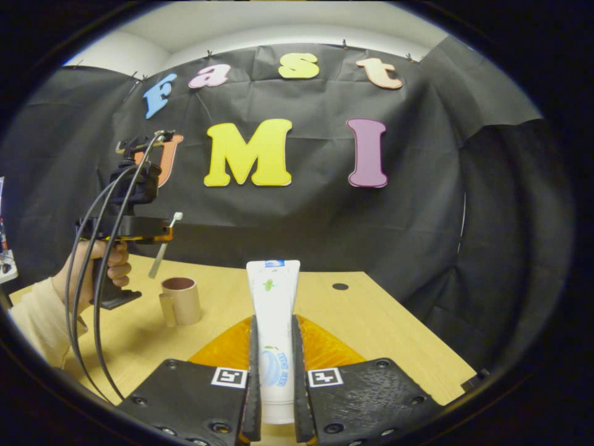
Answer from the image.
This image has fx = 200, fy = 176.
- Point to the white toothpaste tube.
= x=272, y=322
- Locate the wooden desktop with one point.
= x=375, y=334
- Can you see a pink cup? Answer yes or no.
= yes
